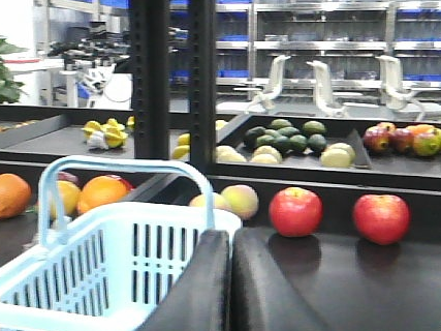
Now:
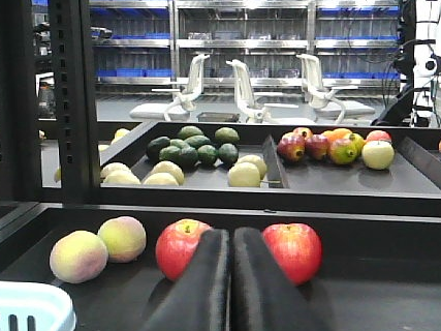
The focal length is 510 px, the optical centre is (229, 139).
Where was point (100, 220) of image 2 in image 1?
[220, 187]
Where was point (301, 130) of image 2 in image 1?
[384, 125]
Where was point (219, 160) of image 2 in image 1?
[309, 149]
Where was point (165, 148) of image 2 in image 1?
[261, 136]
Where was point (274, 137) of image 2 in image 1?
[358, 130]
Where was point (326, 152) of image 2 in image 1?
[410, 145]
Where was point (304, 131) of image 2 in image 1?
[388, 126]
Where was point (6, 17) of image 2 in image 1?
[152, 22]
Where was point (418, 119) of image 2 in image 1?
out of view
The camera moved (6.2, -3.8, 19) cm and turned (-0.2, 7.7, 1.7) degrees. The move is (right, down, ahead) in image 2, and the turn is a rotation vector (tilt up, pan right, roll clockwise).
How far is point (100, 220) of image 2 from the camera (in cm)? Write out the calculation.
Same point in image 1: (220, 187)
Lens distortion: small
Corrected for the turn = (220, 187) rotated by (0.2, -7.7, -1.7) degrees = (152, 187)
Disparity in x = 152 - 100 = 52 px
Pixels from centre = 152 - 229 = -77 px
Depth = (focal length × move right - pixels from centre × move ahead) / disparity = (510 × 6.2 - (-77) × 19) / 52 = (3162 - (-1463)) / 52 = 4625 / 52 = 88.9 cm
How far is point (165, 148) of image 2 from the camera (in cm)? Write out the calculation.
Same point in image 1: (261, 136)
Lens distortion: small
Corrected for the turn = (261, 136) rotated by (0.2, -7.7, -1.7) degrees = (192, 134)
Disparity in x = 192 - 165 = 27 px
Pixels from centre = 192 - 229 = -37 px
Depth = (focal length × move right - pixels from centre × move ahead) / disparity = (510 × 6.2 - (-37) × 19) / 27 = (3162 - (-703)) / 27 = 3865 / 27 = 143.1 cm
